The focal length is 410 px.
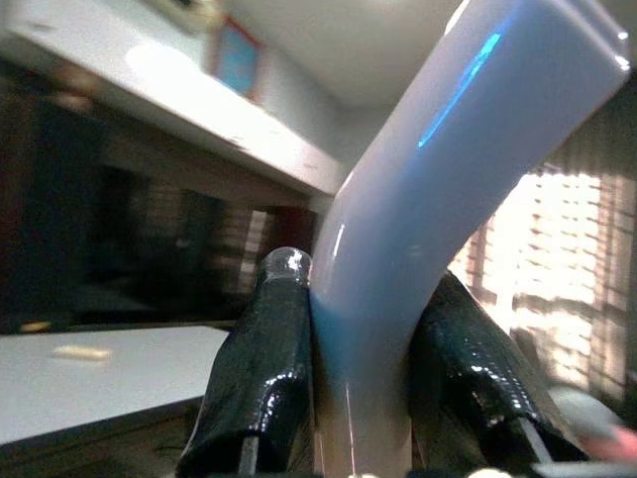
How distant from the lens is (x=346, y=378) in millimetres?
72

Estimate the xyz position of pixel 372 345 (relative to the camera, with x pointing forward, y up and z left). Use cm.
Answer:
(6.9, -1.8, -0.9)

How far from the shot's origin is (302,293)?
0.076 metres

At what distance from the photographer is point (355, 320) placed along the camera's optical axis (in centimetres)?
6.8

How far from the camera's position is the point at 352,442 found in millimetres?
77

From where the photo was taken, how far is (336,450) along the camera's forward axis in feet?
0.256

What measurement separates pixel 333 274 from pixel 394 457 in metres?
0.038

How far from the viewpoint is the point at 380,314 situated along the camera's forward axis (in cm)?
6.7

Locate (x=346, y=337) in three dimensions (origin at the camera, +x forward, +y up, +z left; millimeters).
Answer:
(69, -16, -5)

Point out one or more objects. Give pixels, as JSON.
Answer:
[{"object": "dustpan handle", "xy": [419, 248]}]

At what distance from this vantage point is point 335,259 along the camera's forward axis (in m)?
0.068

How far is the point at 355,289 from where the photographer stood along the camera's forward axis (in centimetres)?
6.6
